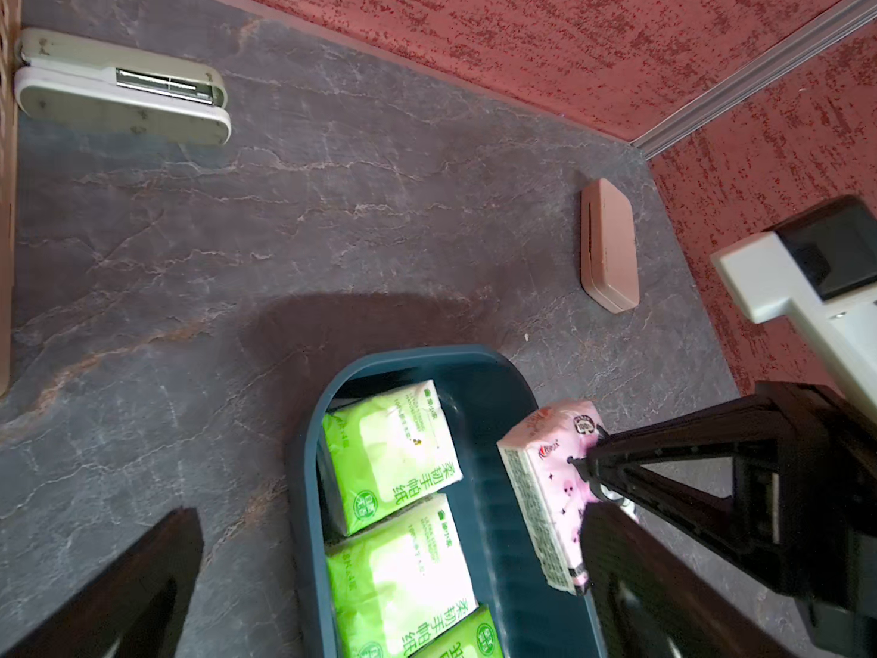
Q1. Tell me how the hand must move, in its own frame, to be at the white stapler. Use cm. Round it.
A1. From the current fingertip position, the white stapler is reached by moving 15cm left, 8cm up and 19cm forward.

